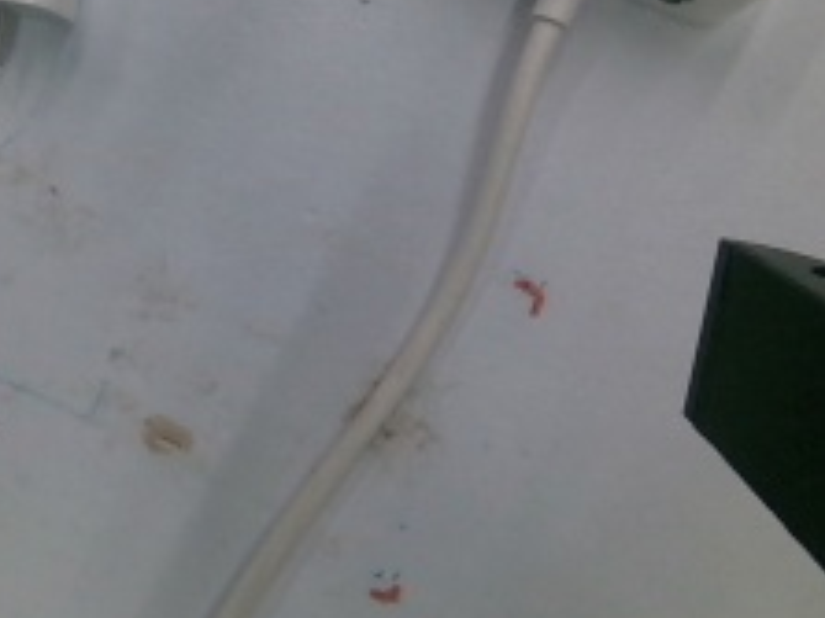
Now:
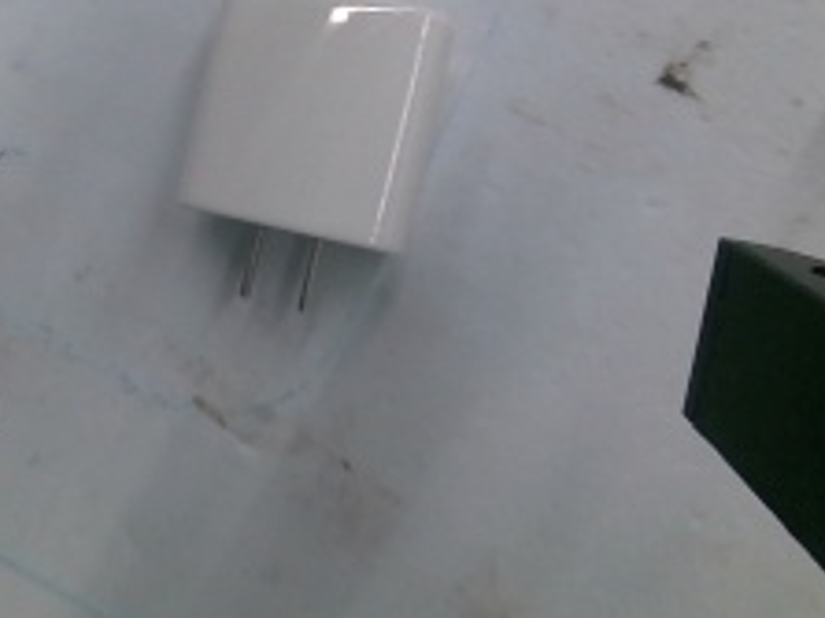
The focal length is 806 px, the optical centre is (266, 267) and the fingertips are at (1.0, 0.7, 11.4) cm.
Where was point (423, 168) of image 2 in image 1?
out of view
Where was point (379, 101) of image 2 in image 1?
out of view
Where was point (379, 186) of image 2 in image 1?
out of view
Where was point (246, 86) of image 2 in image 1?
out of view
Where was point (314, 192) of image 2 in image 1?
out of view
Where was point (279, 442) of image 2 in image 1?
[5, 177]
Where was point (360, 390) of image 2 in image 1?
[61, 132]
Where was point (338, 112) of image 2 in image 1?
out of view
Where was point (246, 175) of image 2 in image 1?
out of view
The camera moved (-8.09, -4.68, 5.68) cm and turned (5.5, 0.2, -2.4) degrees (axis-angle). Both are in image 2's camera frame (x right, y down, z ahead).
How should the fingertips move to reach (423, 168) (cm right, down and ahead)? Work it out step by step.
Match in image 1: out of view, so can't triangulate
Depth ≈ 16.6 cm
Right of the camera = (x − centre x) × depth / focal length = (423 − 266) × 16.6 / 806 = 3.2 cm
Down from the camera = (y − centre y) × depth / focal length = (168 − 267) × 16.6 / 806 = -2.0 cm
Offset = (right, down, depth) − fingertips = (3.2, -2.0, 16.6) − (1.0, 0.7, 11.4) = (2.2, -2.7, 5.2) cm
Would closing now pinch that exact spot? no
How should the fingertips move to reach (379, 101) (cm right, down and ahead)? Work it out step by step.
Match in image 1: out of view, so can't triangulate
Depth ≈ 16.2 cm
Right of the camera = (x − centre x) × depth / focal length = (379 − 266) × 16.2 / 806 = 2.3 cm
Down from the camera = (y − centre y) × depth / focal length = (101 − 267) × 16.2 / 806 = -3.3 cm
Offset = (right, down, depth) − fingertips = (2.3, -3.3, 16.2) − (1.0, 0.7, 11.4) = (1.3, -4.0, 4.8) cm
Would closing now pinch that exact spot? no
